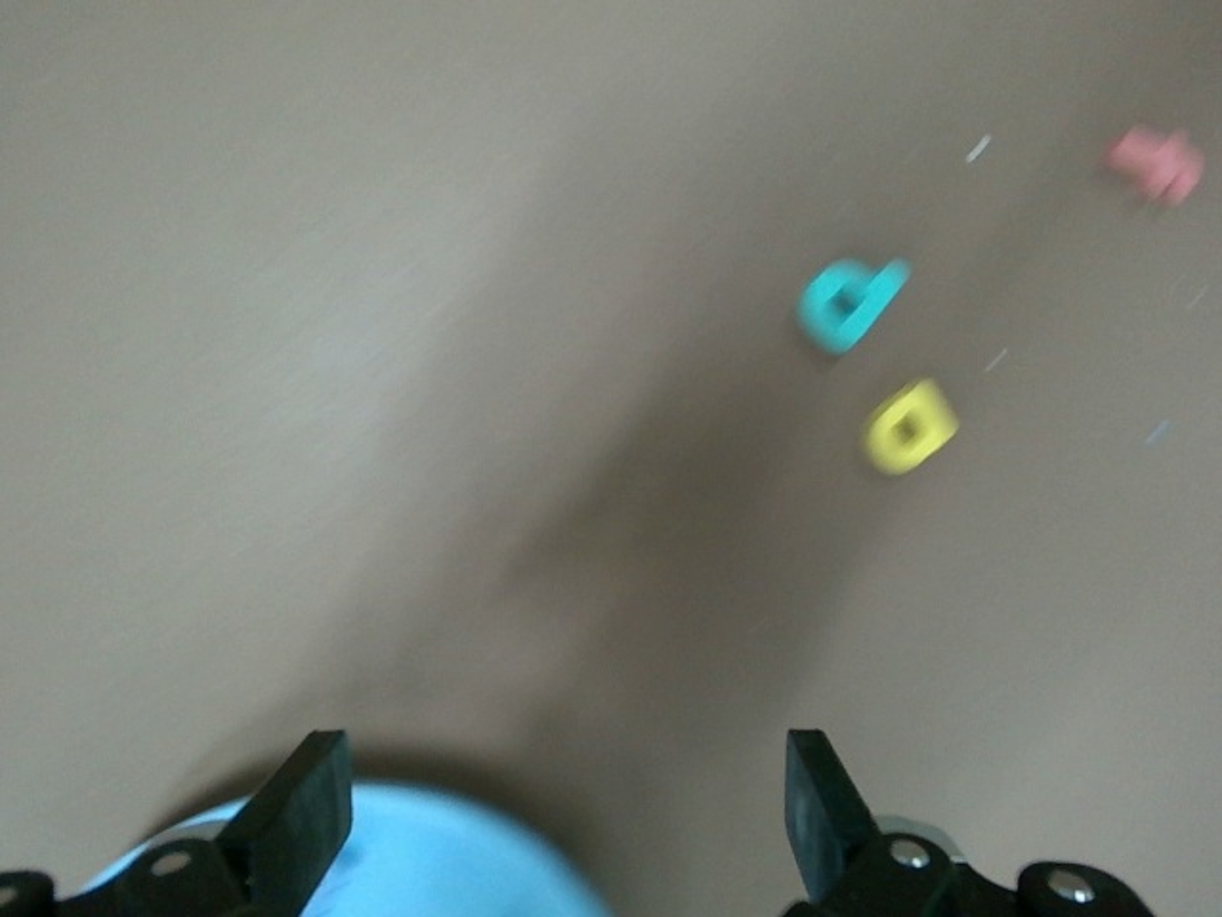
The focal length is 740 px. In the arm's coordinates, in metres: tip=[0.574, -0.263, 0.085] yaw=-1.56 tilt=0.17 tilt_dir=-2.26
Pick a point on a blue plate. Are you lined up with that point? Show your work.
Blue plate: at (382, 858)
Spot straight below the gripper: (552, 597)
Error right in the image ~ -0.062 m
Error up in the image ~ -0.087 m
Image right, in the arm's axes = (cos(yaw), sin(yaw)) = (cos(-1.56), sin(-1.56)) = (0.011, -1.000)
Image up, in the arm's axes = (-sin(yaw), cos(yaw)) = (1.000, 0.011)
Move = error right * image right + error up * image up = -0.062 * (0.011, -1.000) + (-0.087) * (1.000, 0.011) = (-0.088, 0.061) m
New position = tip + move = (0.574, -0.263) + (-0.088, 0.061) = (0.486, -0.202) m
Distance to move = sqrt((-0.088)**2 + 0.061**2) = 0.107 m
Lined up (within 0.02 m)? 0.107 >= 0.02, so no
